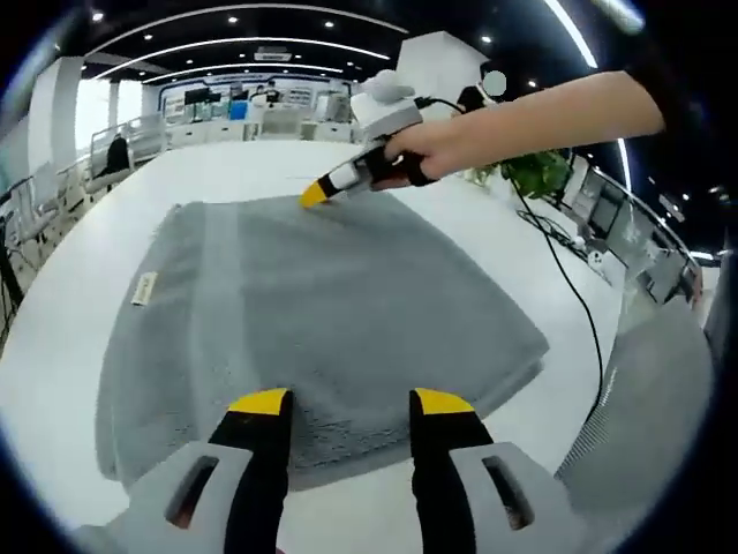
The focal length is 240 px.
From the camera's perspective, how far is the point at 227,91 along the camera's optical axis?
3.65 metres

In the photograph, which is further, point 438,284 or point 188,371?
point 438,284

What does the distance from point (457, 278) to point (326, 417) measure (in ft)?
0.68

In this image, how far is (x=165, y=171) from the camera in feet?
1.44

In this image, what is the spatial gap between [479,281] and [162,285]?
1.110 feet

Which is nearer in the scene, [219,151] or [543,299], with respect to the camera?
[543,299]

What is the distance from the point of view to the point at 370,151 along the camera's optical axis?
241 mm

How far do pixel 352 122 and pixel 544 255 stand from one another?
3.08 meters

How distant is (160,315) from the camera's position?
0.480 feet

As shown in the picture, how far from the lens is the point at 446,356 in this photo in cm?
17.6

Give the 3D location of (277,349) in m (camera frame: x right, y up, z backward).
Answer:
(-0.057, -0.046, -0.155)

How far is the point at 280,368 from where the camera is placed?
0.14 m

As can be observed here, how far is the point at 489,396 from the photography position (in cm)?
15.0

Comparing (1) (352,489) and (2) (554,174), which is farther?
(2) (554,174)

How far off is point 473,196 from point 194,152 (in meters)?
0.93

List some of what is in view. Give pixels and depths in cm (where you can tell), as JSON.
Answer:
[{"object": "green plant", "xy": [536, 173], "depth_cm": 59.8}, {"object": "black cable", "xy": [563, 272]}, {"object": "grey towel", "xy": [334, 300], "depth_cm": 20.2}, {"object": "white table", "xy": [69, 346]}]

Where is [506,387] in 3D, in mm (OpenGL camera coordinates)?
(117, -85, -158)

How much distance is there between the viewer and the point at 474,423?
7.7 cm
